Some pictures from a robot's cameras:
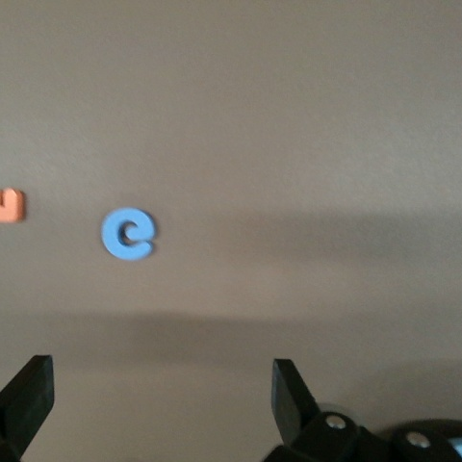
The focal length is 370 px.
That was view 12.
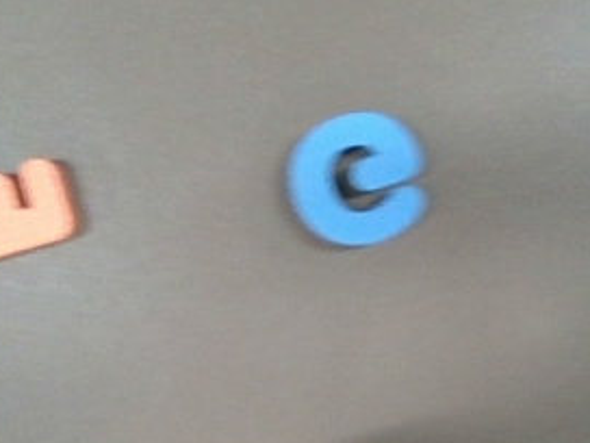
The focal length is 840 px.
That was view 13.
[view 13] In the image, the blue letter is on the right.
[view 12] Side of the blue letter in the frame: left.
